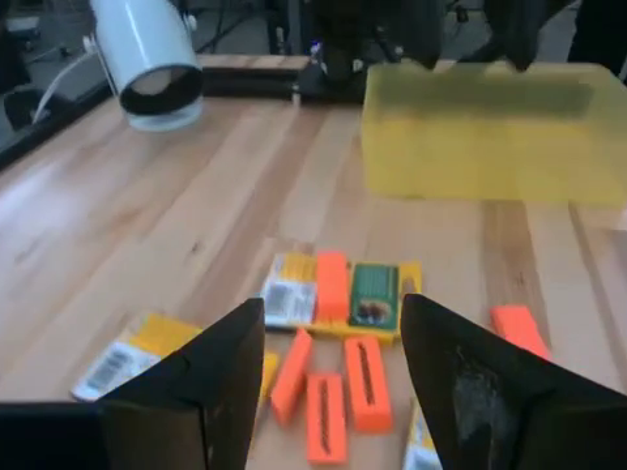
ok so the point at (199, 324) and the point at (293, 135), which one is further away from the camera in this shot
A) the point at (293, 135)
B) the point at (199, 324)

A

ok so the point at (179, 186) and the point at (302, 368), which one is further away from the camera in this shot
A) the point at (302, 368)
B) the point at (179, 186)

B

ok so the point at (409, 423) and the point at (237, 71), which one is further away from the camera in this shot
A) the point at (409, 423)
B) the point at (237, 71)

B

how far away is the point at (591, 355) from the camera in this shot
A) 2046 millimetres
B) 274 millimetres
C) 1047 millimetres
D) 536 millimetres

B

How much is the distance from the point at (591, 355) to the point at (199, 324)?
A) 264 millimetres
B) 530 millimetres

A

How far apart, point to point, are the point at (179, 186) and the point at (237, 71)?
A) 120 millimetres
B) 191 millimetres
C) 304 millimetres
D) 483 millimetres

C

